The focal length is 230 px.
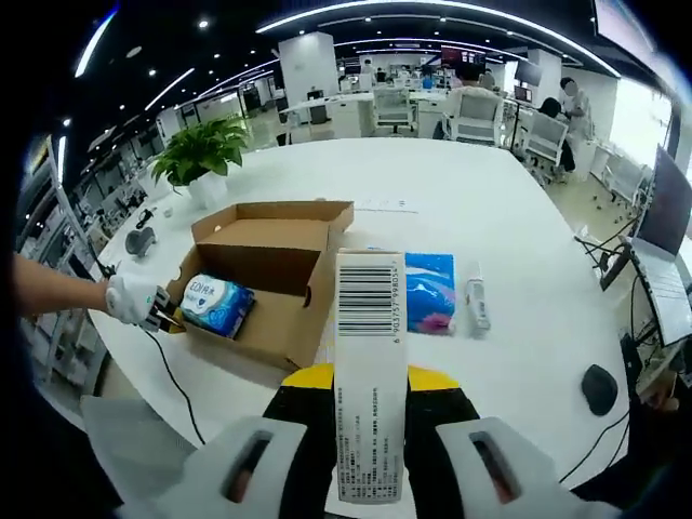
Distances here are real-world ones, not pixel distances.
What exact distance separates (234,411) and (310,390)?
0.279 m

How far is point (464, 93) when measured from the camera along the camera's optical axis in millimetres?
1421

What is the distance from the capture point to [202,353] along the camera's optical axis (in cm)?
30.3

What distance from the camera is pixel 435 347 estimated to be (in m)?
0.287

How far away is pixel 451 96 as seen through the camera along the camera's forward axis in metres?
1.532

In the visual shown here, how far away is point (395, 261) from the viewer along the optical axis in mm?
92

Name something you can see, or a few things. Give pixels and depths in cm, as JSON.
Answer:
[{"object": "large white desk", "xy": [519, 216], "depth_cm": 46.6}, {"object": "blue tissue pack", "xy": [430, 292], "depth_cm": 27.9}, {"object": "small white tube", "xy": [475, 294], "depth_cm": 30.0}, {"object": "cardboard shoe box", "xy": [270, 324], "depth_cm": 33.5}, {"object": "potted plant", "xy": [200, 157], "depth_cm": 52.2}, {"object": "tall white carton", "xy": [368, 368], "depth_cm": 8.1}]

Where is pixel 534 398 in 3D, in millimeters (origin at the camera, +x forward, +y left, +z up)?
(205, -235, -184)

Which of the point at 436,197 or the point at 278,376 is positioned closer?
the point at 278,376

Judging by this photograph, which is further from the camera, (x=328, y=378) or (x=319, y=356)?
(x=319, y=356)

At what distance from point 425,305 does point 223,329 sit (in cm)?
29.6

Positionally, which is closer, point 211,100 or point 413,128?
point 413,128

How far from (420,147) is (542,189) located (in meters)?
0.499

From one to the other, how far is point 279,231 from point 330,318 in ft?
0.598

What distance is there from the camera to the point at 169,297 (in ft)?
0.920

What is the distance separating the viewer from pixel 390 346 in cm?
8.4

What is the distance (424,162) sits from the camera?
69.8cm

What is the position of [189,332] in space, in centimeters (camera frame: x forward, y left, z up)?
(32.9, 33.2, -13.0)
